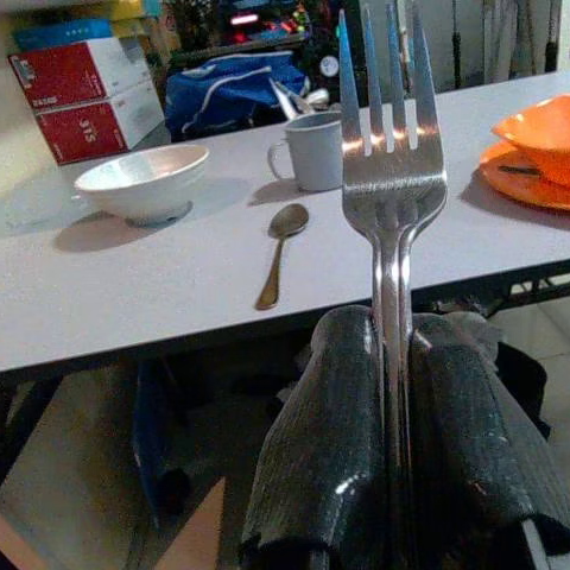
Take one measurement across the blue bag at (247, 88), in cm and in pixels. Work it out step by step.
True span ≈ 29.4 cm
Edges: (166, 105), (305, 77)
Apparent span = sqrt((305 - 166)^2 + (105 - 77)^2) = 142 px
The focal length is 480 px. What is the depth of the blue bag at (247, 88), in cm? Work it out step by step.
Depth = focal length * true span / apparent span = 480 * 29.4 / 142 = 99.4 cm
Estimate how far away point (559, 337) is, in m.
1.216
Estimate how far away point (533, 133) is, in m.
0.514
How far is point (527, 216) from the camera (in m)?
0.440
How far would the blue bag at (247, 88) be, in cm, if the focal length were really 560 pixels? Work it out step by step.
Depth = focal length * true span / apparent span = 560 * 29.4 / 142 = 115.9 cm
